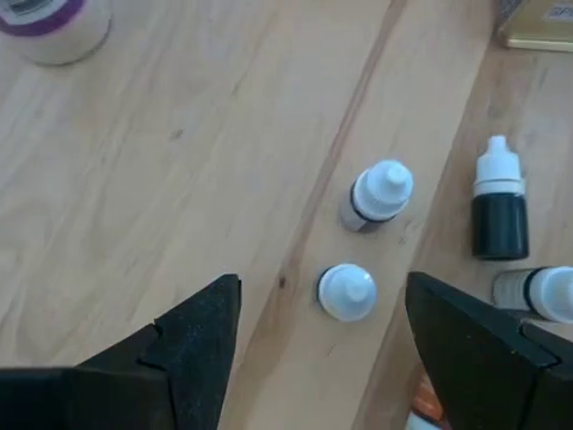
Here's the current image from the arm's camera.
Tell me the distance from the viewpoint to point (460, 100).
Options: 16.8 centimetres | 8.1 centimetres
16.8 centimetres
How far would I have to move to get from point (460, 100) to point (305, 183) in a straight line?
Options: 12.7 centimetres | 7.7 centimetres
7.7 centimetres
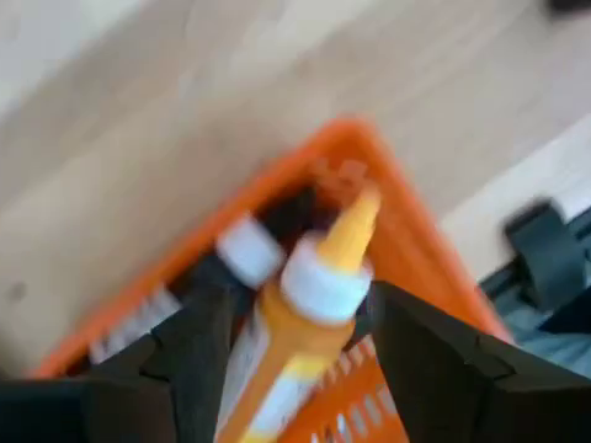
Tell me the distance from the viewpoint to point (568, 69).
Options: 17.7 centimetres | 29.9 centimetres
17.7 centimetres
How far would I have to move to get from point (179, 79) to point (421, 190) in a straight line?
Options: 21.4 centimetres | 76.1 centimetres | 11.3 centimetres | 40.4 centimetres
11.3 centimetres
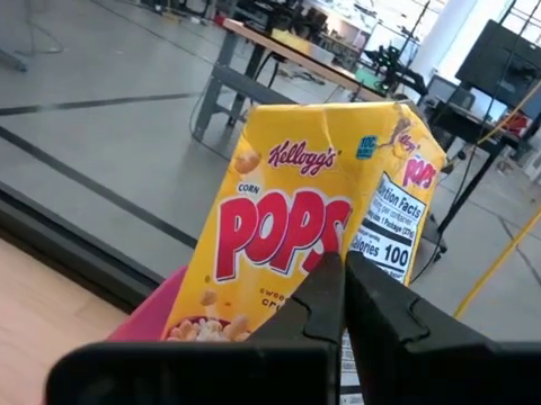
Tell me the distance from the viewpoint to point (214, 158).
Options: 161.8 centimetres | 257.9 centimetres
257.9 centimetres
How far would I have to move to get from point (158, 116) to point (423, 102) in a straight line?
Options: 196.0 centimetres | 117.6 centimetres | 42.3 centimetres | 70.5 centimetres
196.0 centimetres
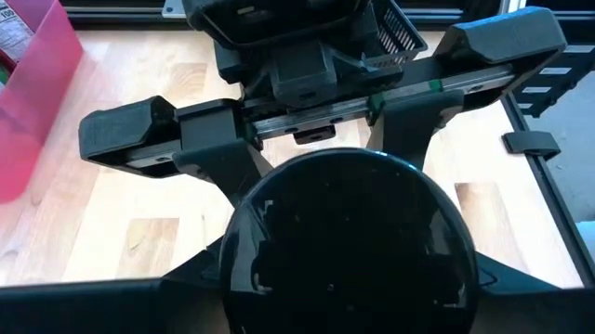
Tell me the distance from the viewpoint to point (96, 168).
Options: 31.7 centimetres | 46.0 centimetres | 66.6 centimetres | 21.9 centimetres
31.7 centimetres
How far would I have to move to get from point (62, 116) to point (225, 219) in a straight line?
Options: 11.6 centimetres | 24.1 centimetres | 5.6 centimetres
24.1 centimetres
